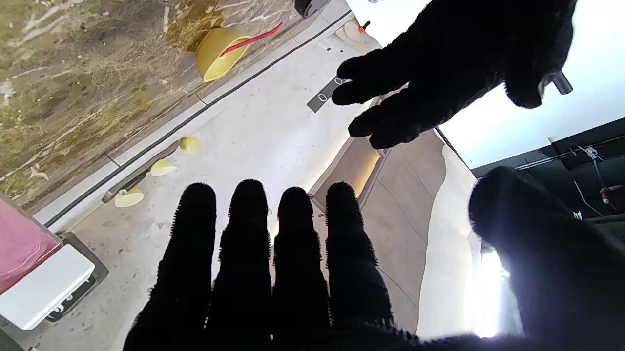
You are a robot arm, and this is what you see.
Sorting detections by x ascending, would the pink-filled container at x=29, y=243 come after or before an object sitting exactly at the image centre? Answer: before
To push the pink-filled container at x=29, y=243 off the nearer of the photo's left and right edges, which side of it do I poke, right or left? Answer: right
